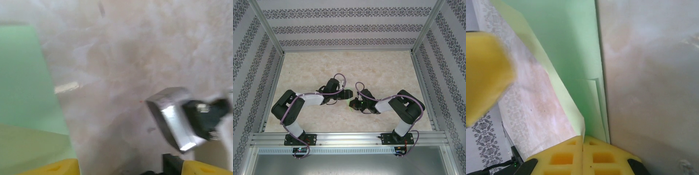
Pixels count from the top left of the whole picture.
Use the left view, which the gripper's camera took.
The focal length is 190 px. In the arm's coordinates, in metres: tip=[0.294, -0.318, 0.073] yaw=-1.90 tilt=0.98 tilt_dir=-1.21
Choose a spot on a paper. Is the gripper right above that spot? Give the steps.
Paper: at (11, 92)
Going straight down, the gripper lands at: (67, 153)
Error right in the picture ≈ -0.037 m
Error up in the picture ≈ 0.039 m
Picture right, in the arm's axes = (cos(yaw), sin(yaw)) = (cos(-1.90), sin(-1.90)) = (-0.323, -0.946)
Picture up, in the arm's axes = (-sin(yaw), cos(yaw)) = (0.946, -0.323)
Move = error right × picture right + error up × picture up = -0.037 × (-0.323, -0.946) + 0.039 × (0.946, -0.323) = (0.049, 0.022) m
Target = tip + move = (0.294, -0.318) + (0.049, 0.022) = (0.343, -0.296) m
Length of the move = √(0.049² + 0.022²) = 0.054 m
Lined up (within 0.02 m)? 0.054 ≥ 0.02, so no
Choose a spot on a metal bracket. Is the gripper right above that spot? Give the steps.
Metal bracket: at (175, 122)
Going straight down, the gripper lands at: (67, 153)
Error right in the picture ≈ 0.029 m
Error up in the picture ≈ 0.023 m
Picture right, in the arm's axes = (cos(yaw), sin(yaw)) = (cos(-1.90), sin(-1.90)) = (-0.323, -0.946)
Picture up, in the arm's axes = (-sin(yaw), cos(yaw)) = (0.946, -0.323)
Move = error right × picture right + error up × picture up = 0.029 × (-0.323, -0.946) + 0.023 × (0.946, -0.323) = (0.012, -0.035) m
Target = tip + move = (0.294, -0.318) + (0.012, -0.035) = (0.306, -0.353) m
Length of the move = √(0.012² + (-0.035)²) = 0.037 m
Lined up (within 0.02 m)? 0.037 ≥ 0.02, so no
